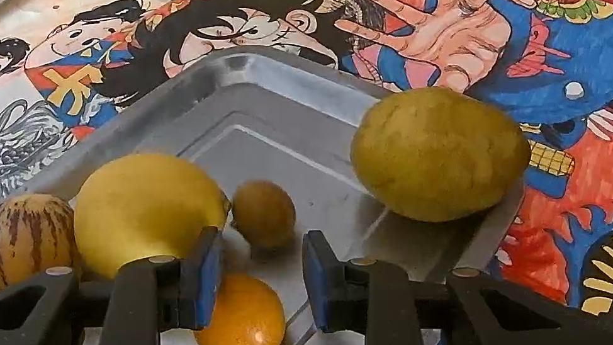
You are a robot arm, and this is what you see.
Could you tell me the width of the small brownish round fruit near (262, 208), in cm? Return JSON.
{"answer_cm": 2.5}
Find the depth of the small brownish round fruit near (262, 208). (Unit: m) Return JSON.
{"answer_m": 0.181}
